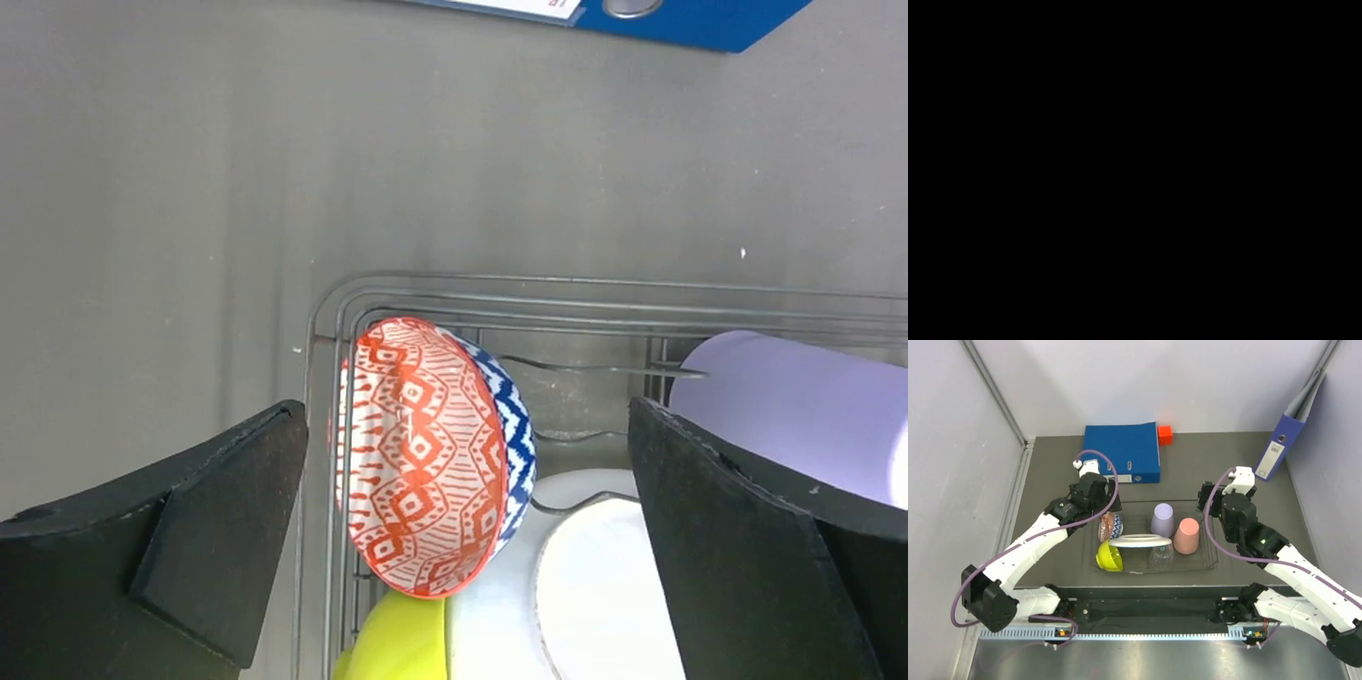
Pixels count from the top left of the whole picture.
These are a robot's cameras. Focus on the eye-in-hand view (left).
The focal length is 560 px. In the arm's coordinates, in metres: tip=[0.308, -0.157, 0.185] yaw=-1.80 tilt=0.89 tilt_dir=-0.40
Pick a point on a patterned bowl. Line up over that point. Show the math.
Patterned bowl: at (427, 453)
Going straight down, the gripper lands at: (428, 389)
Offset right in the image ~ 0.000 m
Offset up in the image ~ -0.026 m
Image right, in the arm's axes = (cos(yaw), sin(yaw)) = (cos(-1.80), sin(-1.80)) = (-0.227, -0.974)
Image up, in the arm's axes = (-sin(yaw), cos(yaw)) = (0.974, -0.227)
Move = offset right * image right + offset up * image up = 0.000 * (-0.227, -0.974) + (-0.026) * (0.974, -0.227) = (-0.025, 0.006) m
Goal = tip + move = (0.308, -0.157) + (-0.025, 0.006) = (0.283, -0.151) m
Distance to move = sqrt((-0.025)**2 + 0.006**2) = 0.026 m
Lined up before moving (within 0.02 m)? 0.026 >= 0.02, so no
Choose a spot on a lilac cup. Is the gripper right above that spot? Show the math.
Lilac cup: at (802, 411)
Going straight down, the gripper lands at: (428, 389)
Offset right in the image ~ 0.155 m
Offset up in the image ~ -0.011 m
Image right, in the arm's axes = (cos(yaw), sin(yaw)) = (cos(-1.80), sin(-1.80)) = (-0.227, -0.974)
Image up, in the arm's axes = (-sin(yaw), cos(yaw)) = (0.974, -0.227)
Move = offset right * image right + offset up * image up = 0.155 * (-0.227, -0.974) + (-0.011) * (0.974, -0.227) = (-0.046, -0.148) m
Goal = tip + move = (0.308, -0.157) + (-0.046, -0.148) = (0.262, -0.305) m
Distance to move = sqrt((-0.046)**2 + (-0.148)**2) = 0.155 m
Lined up (within 0.02 m)? 0.155 >= 0.02, so no
